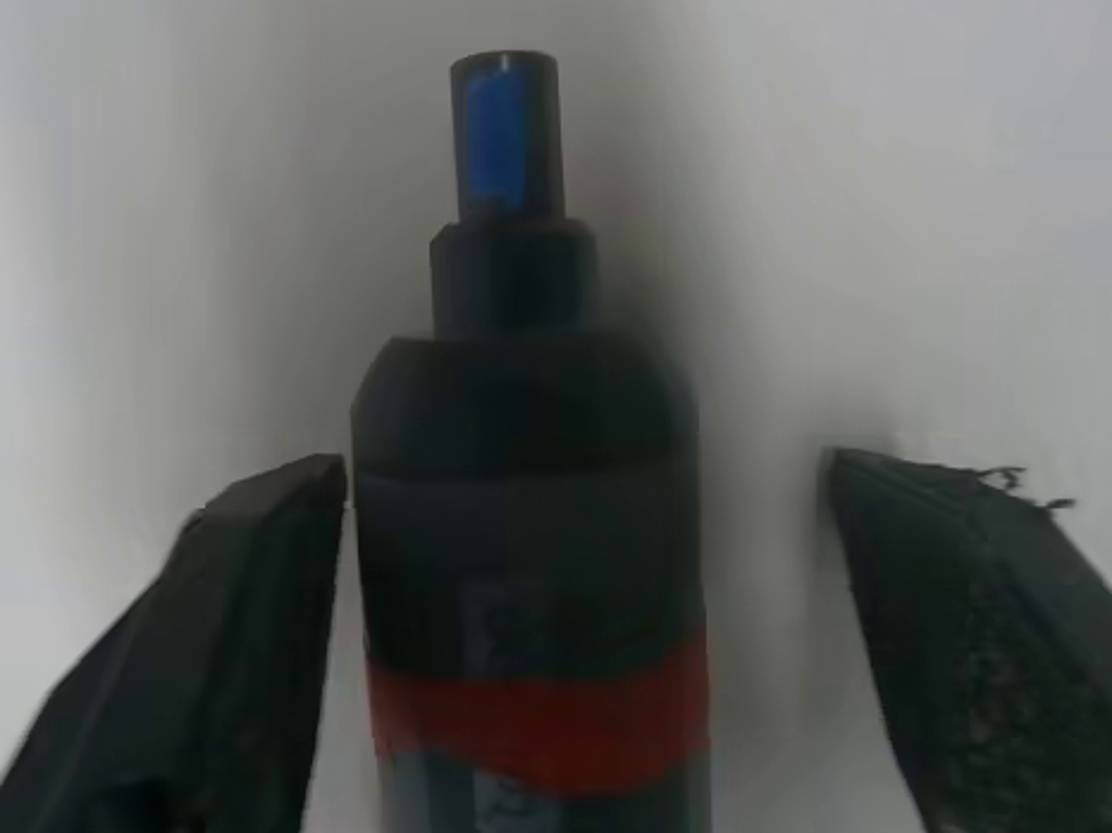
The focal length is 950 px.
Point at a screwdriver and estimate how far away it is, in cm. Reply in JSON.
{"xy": [533, 612], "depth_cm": 8.0}
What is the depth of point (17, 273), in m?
0.111
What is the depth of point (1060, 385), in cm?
9.6
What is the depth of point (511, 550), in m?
0.080
